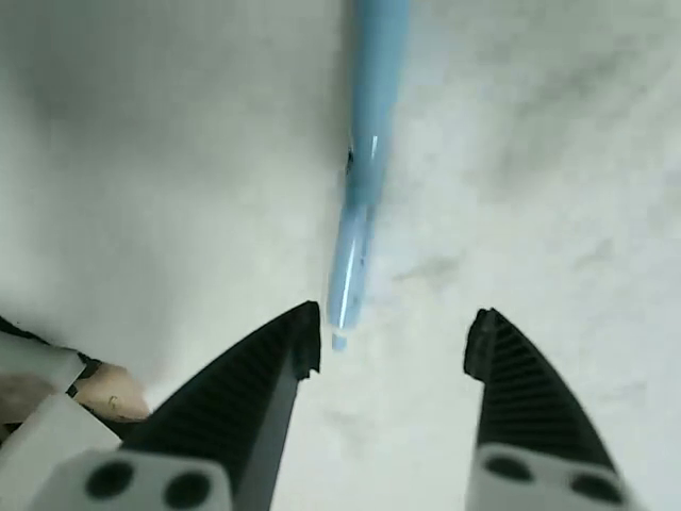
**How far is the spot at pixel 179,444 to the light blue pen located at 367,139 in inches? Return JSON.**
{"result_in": 3.7}

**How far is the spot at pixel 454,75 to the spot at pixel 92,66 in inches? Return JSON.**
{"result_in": 4.1}

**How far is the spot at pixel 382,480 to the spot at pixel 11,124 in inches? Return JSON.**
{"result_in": 7.9}

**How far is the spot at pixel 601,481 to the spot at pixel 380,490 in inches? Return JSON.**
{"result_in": 6.6}

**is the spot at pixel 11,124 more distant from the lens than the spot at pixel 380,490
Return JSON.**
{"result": false}

